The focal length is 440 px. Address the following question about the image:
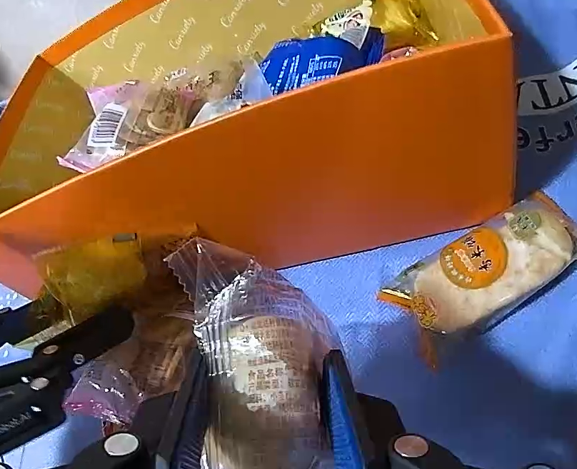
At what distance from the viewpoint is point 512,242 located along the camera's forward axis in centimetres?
18.7

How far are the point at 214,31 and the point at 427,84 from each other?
25.9cm

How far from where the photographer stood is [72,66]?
1.172 ft

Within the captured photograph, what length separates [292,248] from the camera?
0.235 m

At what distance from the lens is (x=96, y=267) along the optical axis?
20.6 centimetres

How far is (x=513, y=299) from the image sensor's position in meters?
0.179

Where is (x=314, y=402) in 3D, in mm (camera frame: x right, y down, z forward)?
(7, 44, 108)

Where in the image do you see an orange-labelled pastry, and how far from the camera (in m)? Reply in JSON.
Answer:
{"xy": [488, 264], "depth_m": 0.188}

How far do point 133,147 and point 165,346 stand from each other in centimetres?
13.5

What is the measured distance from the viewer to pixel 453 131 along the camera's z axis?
16.4 centimetres

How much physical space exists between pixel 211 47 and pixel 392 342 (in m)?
0.289

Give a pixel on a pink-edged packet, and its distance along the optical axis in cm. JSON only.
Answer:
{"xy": [122, 121], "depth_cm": 27.4}

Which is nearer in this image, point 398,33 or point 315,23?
point 398,33

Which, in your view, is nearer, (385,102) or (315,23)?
(385,102)

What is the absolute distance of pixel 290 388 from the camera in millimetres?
106

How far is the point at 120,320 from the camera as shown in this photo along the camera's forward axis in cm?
20.2

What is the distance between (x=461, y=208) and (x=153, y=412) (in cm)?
17.4

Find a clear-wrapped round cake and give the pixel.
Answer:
[266, 394]

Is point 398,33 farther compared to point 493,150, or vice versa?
point 398,33

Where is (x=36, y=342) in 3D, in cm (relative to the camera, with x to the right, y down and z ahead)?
(-14.7, 6.2, 22.1)

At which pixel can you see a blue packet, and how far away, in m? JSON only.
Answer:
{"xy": [315, 61], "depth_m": 0.252}
